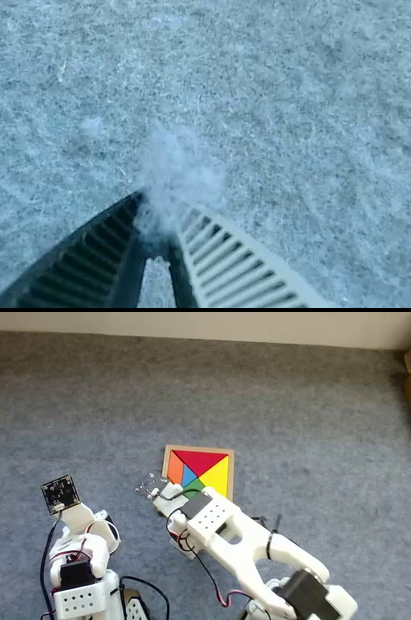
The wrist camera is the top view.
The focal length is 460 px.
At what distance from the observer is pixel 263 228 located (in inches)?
5.94

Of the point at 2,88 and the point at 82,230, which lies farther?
the point at 2,88

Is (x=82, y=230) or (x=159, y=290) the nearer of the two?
(x=82, y=230)

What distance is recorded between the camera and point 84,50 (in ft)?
0.496

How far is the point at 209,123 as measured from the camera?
0.154 m

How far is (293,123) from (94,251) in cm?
8.6

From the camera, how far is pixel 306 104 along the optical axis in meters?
0.161

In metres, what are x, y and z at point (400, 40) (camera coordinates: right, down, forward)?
(0.072, -0.042, 0.173)

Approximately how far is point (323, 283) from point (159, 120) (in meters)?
0.073

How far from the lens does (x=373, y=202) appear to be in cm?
15.9

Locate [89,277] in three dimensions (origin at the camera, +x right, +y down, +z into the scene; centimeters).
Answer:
(-2.3, 2.5, 9.4)

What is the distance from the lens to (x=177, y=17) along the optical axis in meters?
0.159

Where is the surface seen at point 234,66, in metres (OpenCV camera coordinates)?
(0.010, -0.030, 0.160)

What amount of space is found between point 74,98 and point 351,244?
0.101 m

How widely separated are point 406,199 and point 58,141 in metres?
0.117

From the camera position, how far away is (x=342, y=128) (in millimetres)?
162

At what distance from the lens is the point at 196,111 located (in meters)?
0.154

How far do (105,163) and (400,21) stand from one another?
0.395 ft

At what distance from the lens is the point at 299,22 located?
6.58 inches

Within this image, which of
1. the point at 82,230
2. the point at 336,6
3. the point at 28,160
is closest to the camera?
the point at 82,230

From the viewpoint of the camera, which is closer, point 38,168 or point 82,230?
point 82,230

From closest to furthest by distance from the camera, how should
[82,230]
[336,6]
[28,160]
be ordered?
[82,230], [28,160], [336,6]

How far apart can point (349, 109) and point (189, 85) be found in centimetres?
5.7
